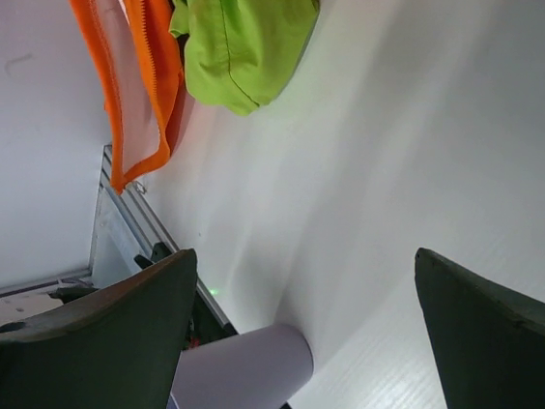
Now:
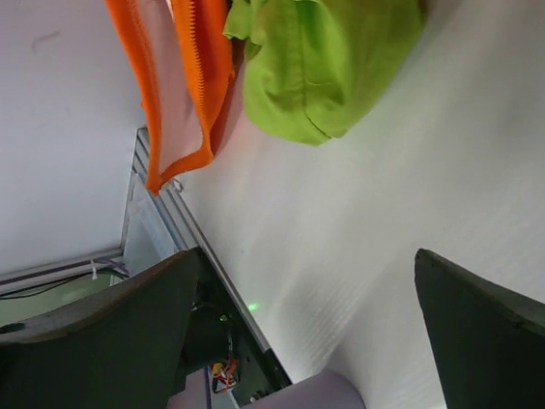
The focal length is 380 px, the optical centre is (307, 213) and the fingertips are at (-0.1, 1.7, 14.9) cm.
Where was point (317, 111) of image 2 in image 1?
[239, 75]
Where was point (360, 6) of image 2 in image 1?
out of view
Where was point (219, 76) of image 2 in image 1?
[170, 73]
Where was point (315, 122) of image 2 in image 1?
[239, 85]
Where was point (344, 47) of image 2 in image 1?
[254, 23]
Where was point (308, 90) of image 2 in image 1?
[232, 59]
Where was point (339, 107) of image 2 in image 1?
[254, 68]
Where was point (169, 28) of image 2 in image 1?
[125, 31]
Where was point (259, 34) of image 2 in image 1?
[192, 19]
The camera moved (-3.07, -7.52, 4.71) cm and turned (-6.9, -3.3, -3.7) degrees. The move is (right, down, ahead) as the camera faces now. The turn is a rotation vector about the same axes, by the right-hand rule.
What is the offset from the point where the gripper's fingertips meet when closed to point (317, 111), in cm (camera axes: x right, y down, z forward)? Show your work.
In image 1: (239, 75)
Lens distortion: small
Without the rotation = (239, 75) rotated by (6.9, 3.3, 3.7) degrees = (269, 18)
Disparity in y = 18 - 111 = -93 px
Pixels from centre = 18 - 213 = -195 px
Depth = (focal length · move down - pixels from centre · move ahead) / disparity = (380 · (-7.52) - (-195) · 4.71) / (-93) = (-2857.6 - (-918.45)) / (-93) = -1939.15 / (-93) = 20.9 cm
Right of the camera = (x - centre x) · depth / focal length = (317 - 307) · 20.9 / 380 = 0.6 cm
Down from the camera = (y - centre y) · depth / focal length = (111 - 213) · 20.9 / 380 = -5.6 cm
Offset = (right, down, depth) - fingertips = (0.6, -5.6, 20.9) - (-0.1, 1.7, 14.9) = (0.7, -7.3, 6.0) cm
Between the fingers? no
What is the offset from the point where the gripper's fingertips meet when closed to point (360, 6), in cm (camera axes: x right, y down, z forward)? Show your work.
In image 1: out of view, so can't triangulate
Depth by eye ≈ 17.6 cm
Right of the camera = (x - centre x) · depth / focal length = (360 - 307) · 17.6 / 380 = 2.5 cm
Down from the camera = (y - centre y) · depth / focal length = (6 - 213) · 17.6 / 380 = -9.6 cm
Offset = (right, down, depth) - fingertips = (2.5, -9.6, 17.6) - (-0.1, 1.7, 14.9) = (2.6, -11.3, 2.7) cm
Between the fingers? no
